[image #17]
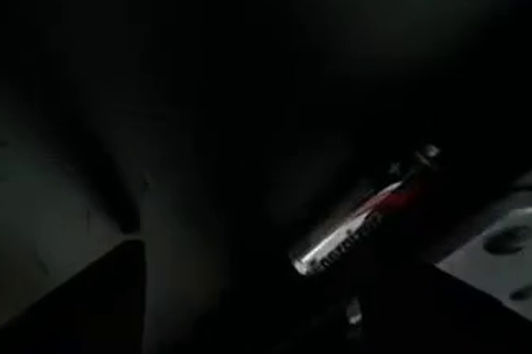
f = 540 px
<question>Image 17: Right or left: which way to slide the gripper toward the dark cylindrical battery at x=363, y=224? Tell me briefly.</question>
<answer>Hmm, right.</answer>
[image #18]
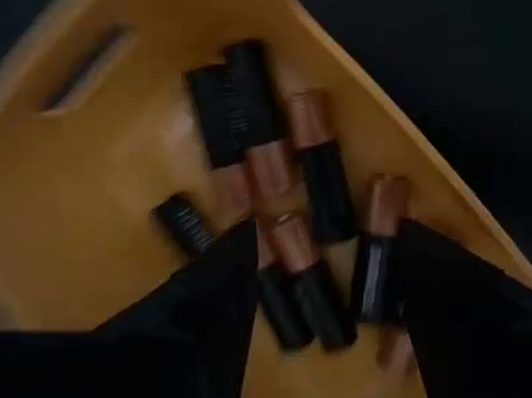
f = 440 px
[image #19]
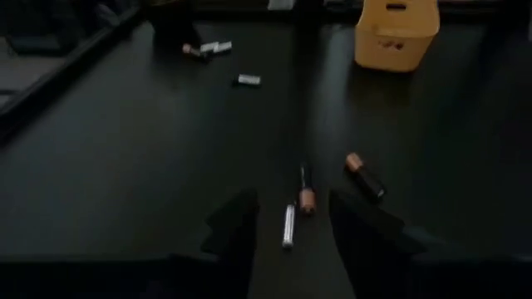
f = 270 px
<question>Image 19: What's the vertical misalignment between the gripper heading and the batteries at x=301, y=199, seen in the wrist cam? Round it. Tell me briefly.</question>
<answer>Approximately 3 inches down.</answer>
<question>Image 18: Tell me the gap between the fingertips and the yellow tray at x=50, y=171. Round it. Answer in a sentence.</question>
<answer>The yellow tray at x=50, y=171 is 3 inches away.</answer>
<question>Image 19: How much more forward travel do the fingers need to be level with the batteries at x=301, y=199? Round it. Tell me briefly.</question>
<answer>Around 5 inches to go.</answer>
